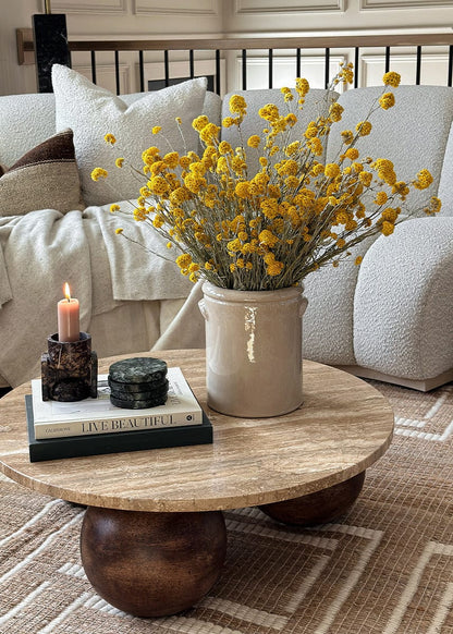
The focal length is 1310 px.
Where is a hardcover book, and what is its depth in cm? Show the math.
Pixel: (114, 440)
Opposite edges: (29, 442), (210, 436)
Apparent size = √((210 - 29)² + (442 - 436)²) = 181 px
Physical size ≈ 31.1 cm
Depth = focal length · physical size / apparent size = 1310 · 31.1 / 181 = 225.1 cm
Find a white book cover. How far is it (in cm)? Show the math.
Pixel: (110, 413)
Opposite edges: (34, 417), (199, 406)
Apparent size = √((199 - 34)² + (417 - 406)²) = 165 px
Physical size ≈ 28.8 cm
Depth = focal length · physical size / apparent size = 1310 · 28.8 / 165 = 228.7 cm
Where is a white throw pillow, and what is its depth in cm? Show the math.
Pixel: (124, 126)
Opposite edges: (57, 130), (200, 113)
Apparent size = √((200 - 57)² + (130 - 113)²) = 144 px
Physical size ≈ 43.3 cm
Depth = focal length · physical size / apparent size = 1310 · 43.3 / 144 = 393.9 cm
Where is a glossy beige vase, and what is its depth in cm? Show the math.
Pixel: (253, 350)
Opposite edges: (249, 291), (258, 417)
Apparent size = √((258 - 249)² + (417 - 291)²) = 126 px
Physical size ≈ 23.1 cm
Depth = focal length · physical size / apparent size = 1310 · 23.1 / 126 = 240.2 cm
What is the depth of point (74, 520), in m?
2.69
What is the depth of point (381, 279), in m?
3.35
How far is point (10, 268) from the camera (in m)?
3.38
